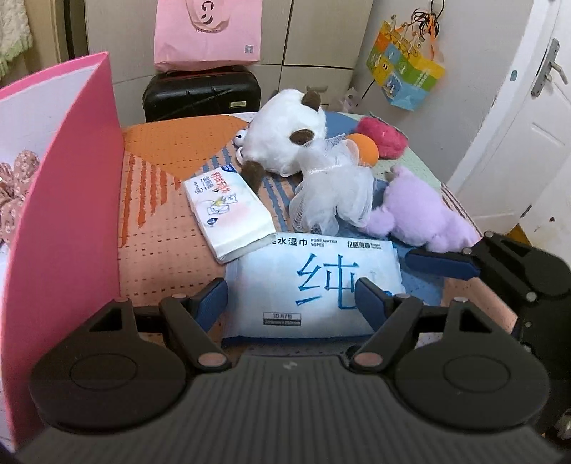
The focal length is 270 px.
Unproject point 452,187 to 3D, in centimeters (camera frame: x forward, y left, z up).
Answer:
(73.3, -52.5, 10.6)

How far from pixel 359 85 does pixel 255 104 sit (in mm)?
555

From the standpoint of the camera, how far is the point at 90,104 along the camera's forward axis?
0.12 meters

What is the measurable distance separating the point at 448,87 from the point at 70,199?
33.89 inches

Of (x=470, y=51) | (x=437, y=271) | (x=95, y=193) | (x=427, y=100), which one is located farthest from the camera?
(x=427, y=100)

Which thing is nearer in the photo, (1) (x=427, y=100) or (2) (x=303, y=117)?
(2) (x=303, y=117)

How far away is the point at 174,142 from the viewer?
257mm

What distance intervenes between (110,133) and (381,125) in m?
0.28

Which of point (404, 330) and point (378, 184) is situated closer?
point (404, 330)

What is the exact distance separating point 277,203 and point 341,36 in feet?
3.22

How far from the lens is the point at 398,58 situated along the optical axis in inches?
25.53

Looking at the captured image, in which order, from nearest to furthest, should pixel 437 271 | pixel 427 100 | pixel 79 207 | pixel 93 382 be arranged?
pixel 93 382 → pixel 79 207 → pixel 437 271 → pixel 427 100

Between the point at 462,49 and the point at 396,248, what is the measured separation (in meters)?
0.72

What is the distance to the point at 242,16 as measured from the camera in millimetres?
598

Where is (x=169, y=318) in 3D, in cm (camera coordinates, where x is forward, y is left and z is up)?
(7.9, 4.0, -3.3)

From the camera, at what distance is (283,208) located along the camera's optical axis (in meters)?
0.22

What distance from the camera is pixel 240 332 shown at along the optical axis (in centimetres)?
13.9

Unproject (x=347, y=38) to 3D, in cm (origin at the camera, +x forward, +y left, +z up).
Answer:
(87.3, -23.9, 73.2)

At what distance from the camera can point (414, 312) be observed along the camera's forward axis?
3.37 inches

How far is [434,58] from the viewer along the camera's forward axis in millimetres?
600

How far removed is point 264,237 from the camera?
6.57 inches

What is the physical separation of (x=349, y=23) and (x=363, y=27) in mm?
76

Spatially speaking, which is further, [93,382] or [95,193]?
[95,193]
